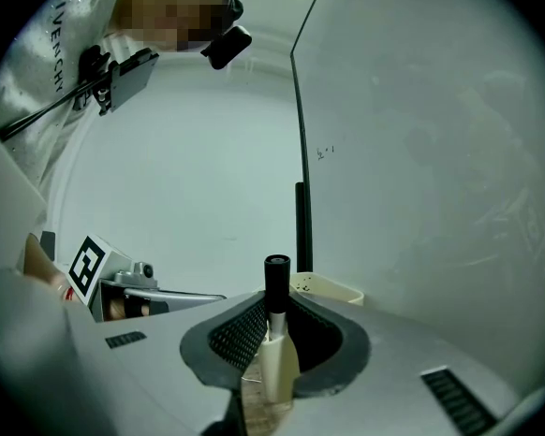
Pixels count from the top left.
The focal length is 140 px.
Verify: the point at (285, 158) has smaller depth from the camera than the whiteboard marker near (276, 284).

no

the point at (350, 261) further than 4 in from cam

yes

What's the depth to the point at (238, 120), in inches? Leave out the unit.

46.0

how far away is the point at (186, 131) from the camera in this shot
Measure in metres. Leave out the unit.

1.019

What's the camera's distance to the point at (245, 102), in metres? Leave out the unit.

1.209

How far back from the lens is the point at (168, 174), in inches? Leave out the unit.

37.6

